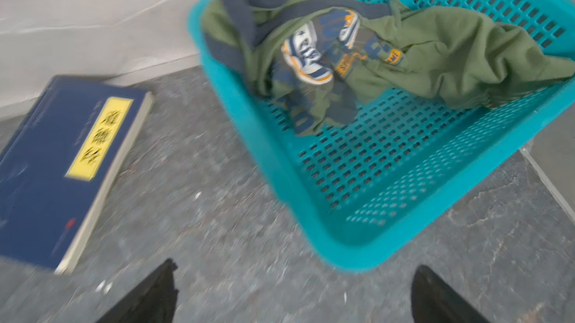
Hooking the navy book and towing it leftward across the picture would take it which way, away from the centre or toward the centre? Away from the centre
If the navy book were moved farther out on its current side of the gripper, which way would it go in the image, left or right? Left
